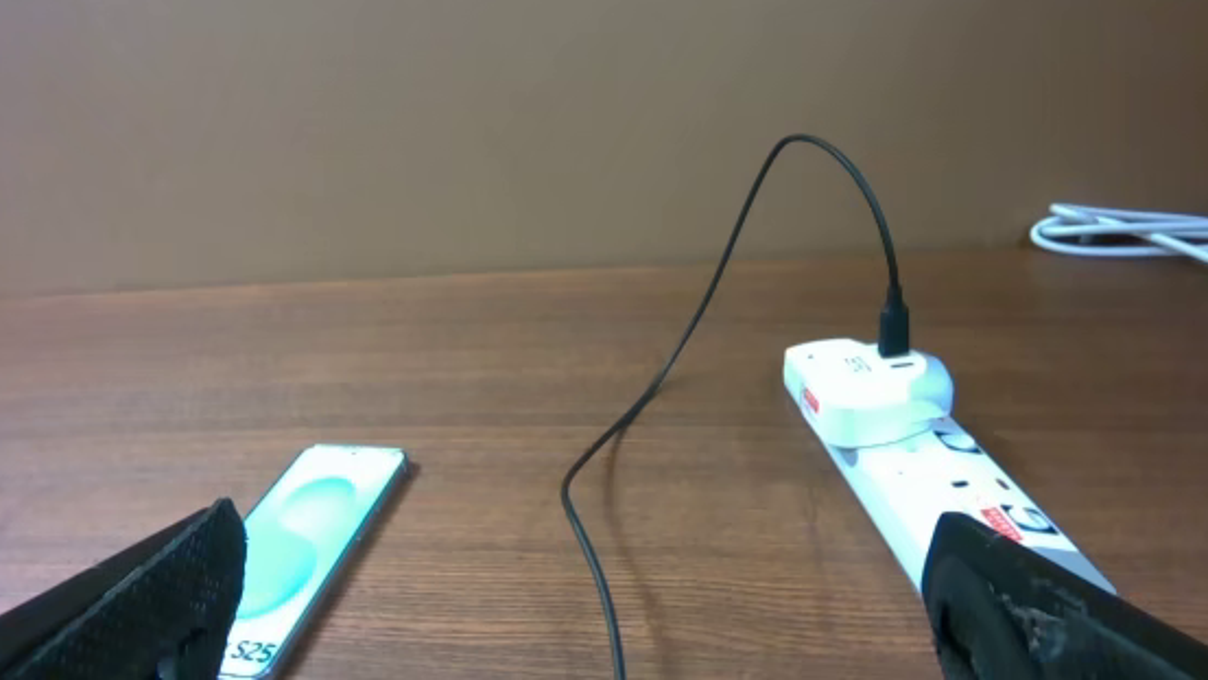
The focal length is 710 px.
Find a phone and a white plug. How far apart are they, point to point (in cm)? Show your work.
Phone: at (309, 519), depth ≈ 36.8 cm
White plug: at (870, 396), depth ≈ 34.1 cm
Difference in the image plane ≈ 29.0 cm
Depth difference = 36.8 - 34.1 = 2.7 cm
Distance = √(difference in the image plane² + depth difference²) = √(29.0² + 2.7²) = 29.1 cm
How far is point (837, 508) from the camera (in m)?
0.350
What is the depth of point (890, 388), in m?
0.342
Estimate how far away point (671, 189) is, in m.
0.614
